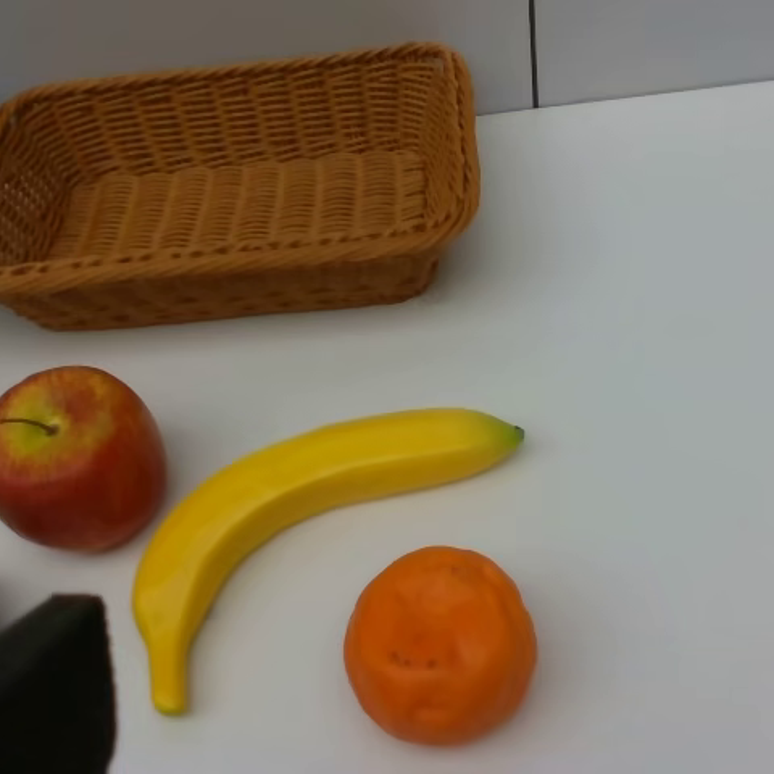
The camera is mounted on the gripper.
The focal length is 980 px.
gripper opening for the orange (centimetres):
7
